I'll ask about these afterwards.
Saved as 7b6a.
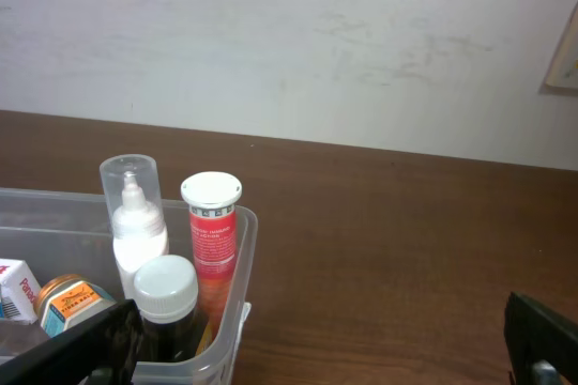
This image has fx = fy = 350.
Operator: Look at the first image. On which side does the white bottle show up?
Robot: left
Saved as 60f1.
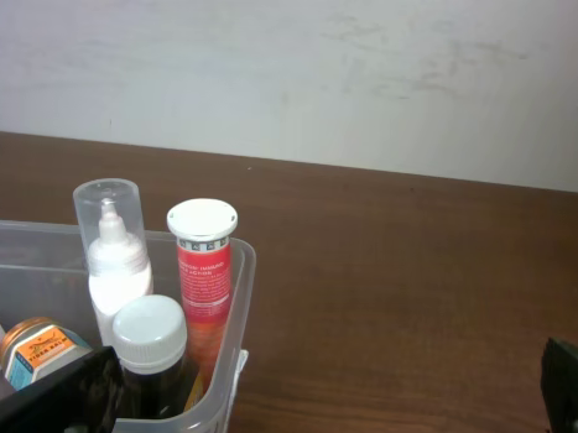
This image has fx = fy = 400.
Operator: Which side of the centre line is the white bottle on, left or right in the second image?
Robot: left
